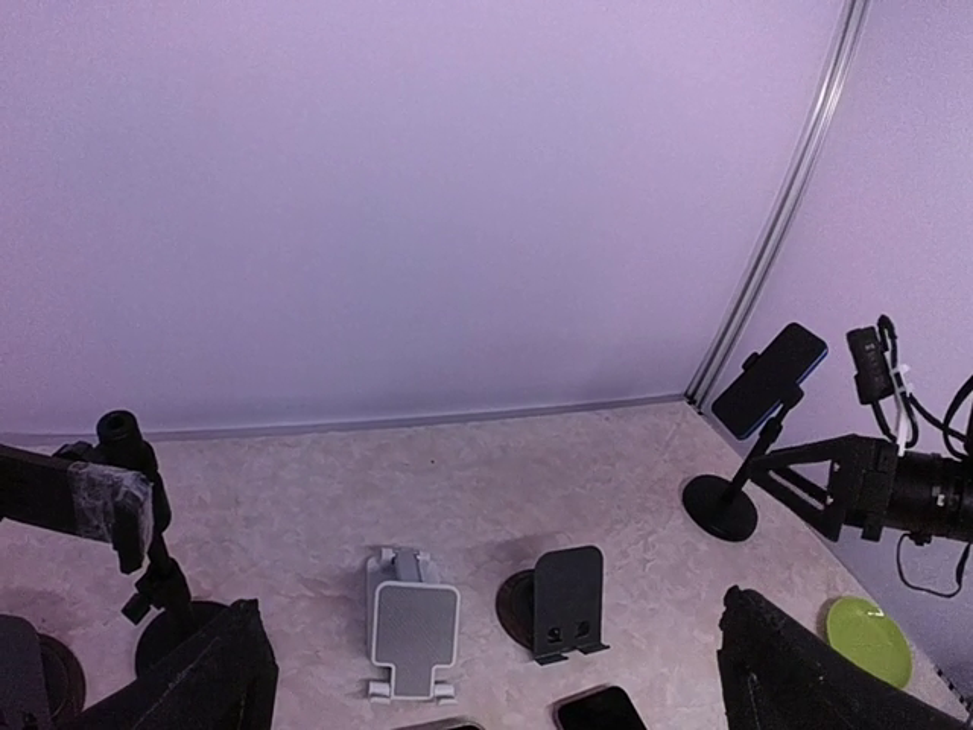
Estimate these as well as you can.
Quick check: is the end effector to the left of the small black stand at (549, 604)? Yes.
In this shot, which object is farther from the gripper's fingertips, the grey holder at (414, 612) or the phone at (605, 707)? The phone.
